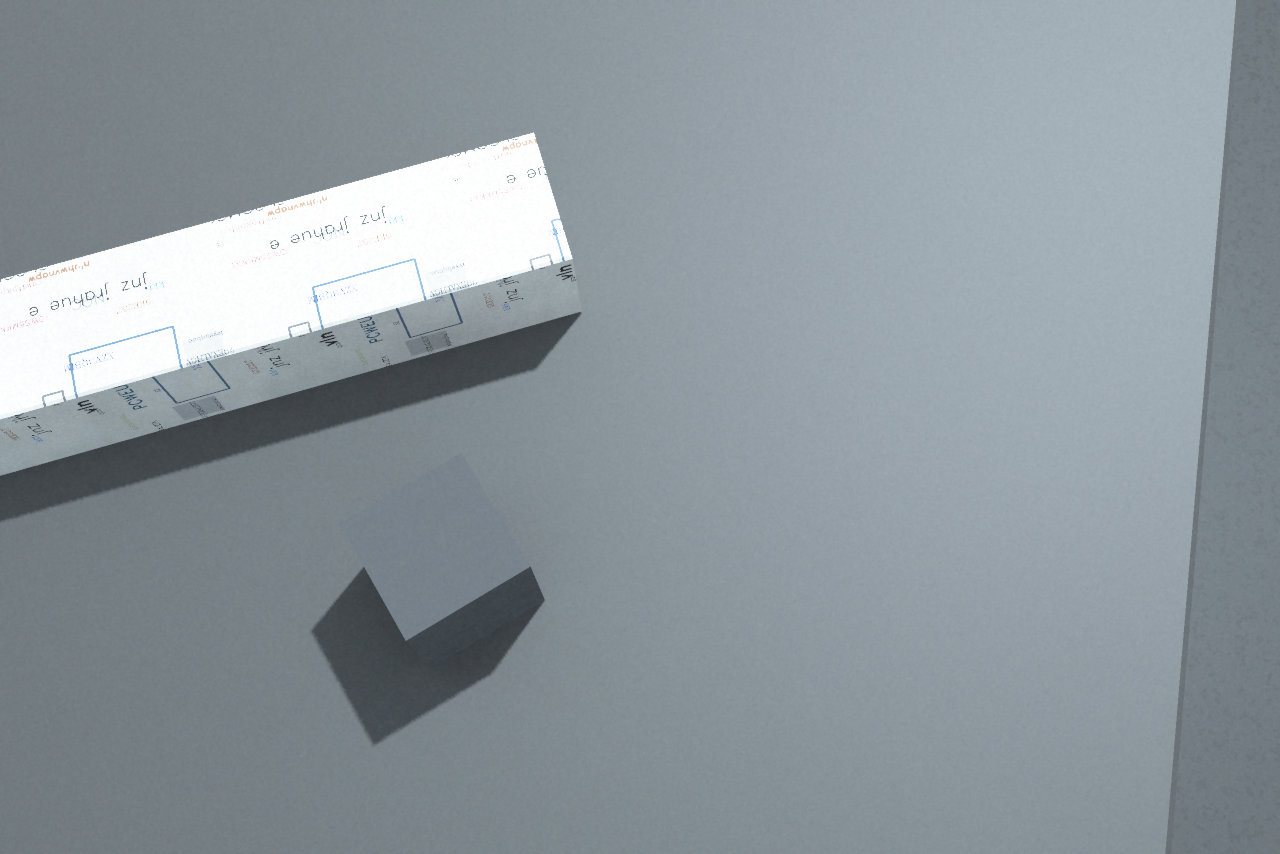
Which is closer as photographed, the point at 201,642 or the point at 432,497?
the point at 432,497

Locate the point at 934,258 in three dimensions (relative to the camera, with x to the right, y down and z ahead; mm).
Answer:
(88, -50, 456)

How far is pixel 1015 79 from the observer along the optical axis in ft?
1.56

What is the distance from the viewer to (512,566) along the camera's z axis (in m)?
0.39

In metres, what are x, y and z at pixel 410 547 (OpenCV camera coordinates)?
(-0.059, 0.031, 0.394)

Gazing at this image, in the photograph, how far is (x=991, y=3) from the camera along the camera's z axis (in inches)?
19.13

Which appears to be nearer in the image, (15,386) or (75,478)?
(15,386)

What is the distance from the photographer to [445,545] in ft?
1.29

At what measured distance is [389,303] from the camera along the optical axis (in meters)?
0.42

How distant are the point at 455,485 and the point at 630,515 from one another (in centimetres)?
5.7

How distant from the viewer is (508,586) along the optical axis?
39.5cm

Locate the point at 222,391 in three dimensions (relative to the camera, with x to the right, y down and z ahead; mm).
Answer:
(-119, -10, 435)

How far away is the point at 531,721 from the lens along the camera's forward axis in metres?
0.41

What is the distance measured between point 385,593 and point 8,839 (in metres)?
0.13

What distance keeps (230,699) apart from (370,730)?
40 mm

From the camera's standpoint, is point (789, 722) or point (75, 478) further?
point (75, 478)

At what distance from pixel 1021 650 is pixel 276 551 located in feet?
0.69

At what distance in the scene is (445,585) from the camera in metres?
0.39

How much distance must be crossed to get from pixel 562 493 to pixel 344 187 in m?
0.11

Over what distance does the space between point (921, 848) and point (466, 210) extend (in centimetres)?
21.2

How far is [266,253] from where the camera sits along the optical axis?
42.5 centimetres
